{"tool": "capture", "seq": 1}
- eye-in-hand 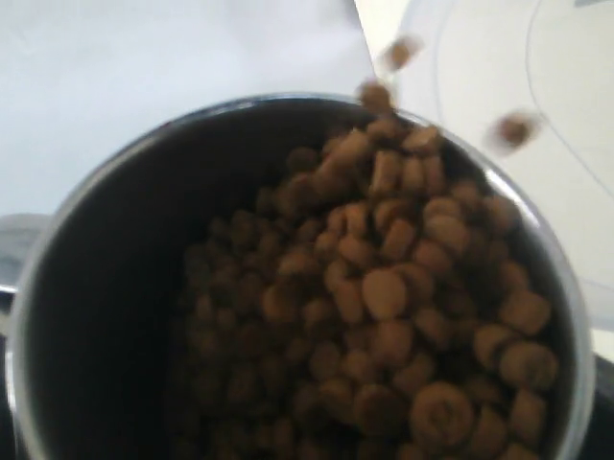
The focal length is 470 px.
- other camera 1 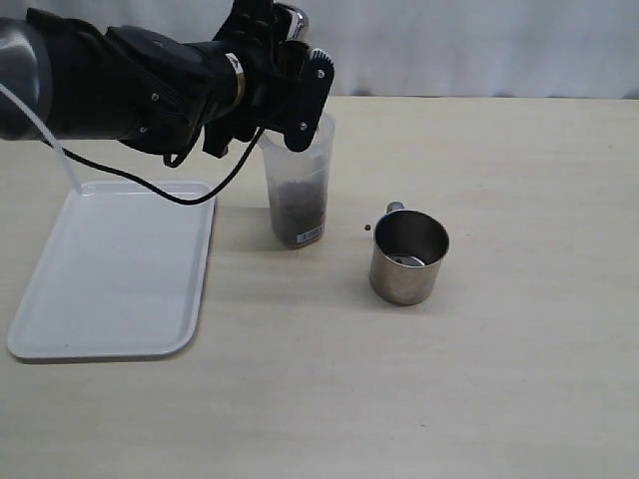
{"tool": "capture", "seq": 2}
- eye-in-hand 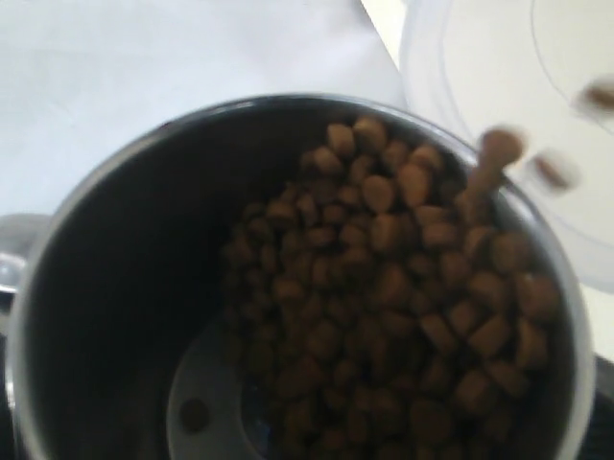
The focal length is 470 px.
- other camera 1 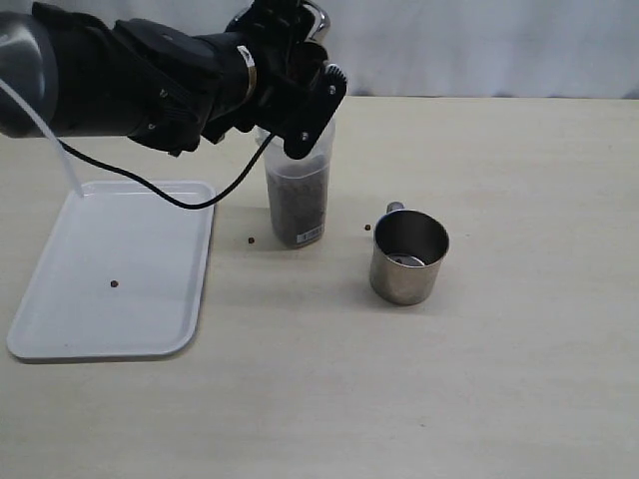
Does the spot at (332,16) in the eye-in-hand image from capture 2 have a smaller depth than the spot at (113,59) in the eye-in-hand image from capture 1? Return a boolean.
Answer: false
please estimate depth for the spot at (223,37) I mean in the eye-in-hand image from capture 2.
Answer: 39.4 cm
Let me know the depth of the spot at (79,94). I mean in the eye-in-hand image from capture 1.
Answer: 34.2 cm
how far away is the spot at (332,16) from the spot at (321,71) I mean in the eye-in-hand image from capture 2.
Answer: 5.2 cm
